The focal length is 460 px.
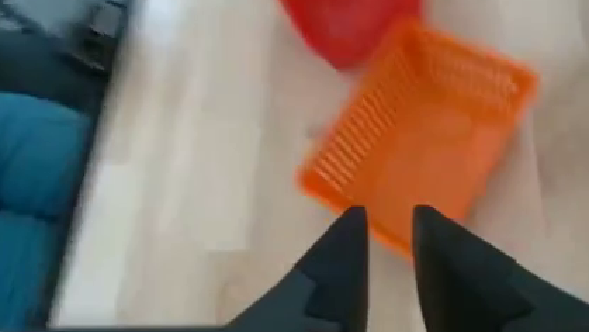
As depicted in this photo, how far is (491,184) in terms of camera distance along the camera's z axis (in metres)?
0.330

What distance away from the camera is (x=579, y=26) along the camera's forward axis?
345 mm

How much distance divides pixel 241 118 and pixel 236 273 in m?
0.148

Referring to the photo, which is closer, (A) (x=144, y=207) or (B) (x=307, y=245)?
(B) (x=307, y=245)

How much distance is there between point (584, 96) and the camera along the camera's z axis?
12.74 inches

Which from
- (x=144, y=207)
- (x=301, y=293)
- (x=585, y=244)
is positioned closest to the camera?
(x=301, y=293)

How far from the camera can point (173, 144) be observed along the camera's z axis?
472 millimetres

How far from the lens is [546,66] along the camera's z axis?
34.4cm

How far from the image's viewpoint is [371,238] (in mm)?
355

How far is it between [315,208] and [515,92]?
18.2 centimetres

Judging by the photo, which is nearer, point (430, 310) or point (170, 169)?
point (430, 310)

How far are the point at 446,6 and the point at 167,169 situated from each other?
307 millimetres

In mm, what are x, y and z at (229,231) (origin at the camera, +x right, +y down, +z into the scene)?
(-54, 57, 408)

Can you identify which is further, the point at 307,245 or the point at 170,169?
the point at 170,169

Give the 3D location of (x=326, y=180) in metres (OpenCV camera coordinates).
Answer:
(0.027, 0.011, 0.361)

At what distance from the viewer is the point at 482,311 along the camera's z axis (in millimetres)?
62

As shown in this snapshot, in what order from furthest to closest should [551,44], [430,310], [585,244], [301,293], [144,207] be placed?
[144,207]
[551,44]
[585,244]
[430,310]
[301,293]

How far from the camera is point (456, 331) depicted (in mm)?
73

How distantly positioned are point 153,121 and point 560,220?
0.392 meters

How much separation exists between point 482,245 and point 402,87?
31.1 centimetres

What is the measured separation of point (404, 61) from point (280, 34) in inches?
6.16

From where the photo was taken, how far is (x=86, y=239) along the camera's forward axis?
46.9 centimetres

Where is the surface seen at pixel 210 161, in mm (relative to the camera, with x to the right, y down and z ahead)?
(-78, -5, 445)
